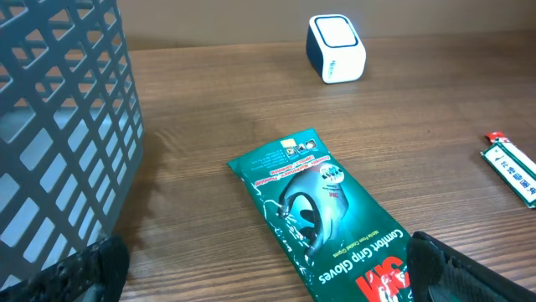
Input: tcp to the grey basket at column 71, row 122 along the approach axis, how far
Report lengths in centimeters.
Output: Approx. 11.2 cm
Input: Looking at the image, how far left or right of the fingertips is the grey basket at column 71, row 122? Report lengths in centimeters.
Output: Left 14.1 cm
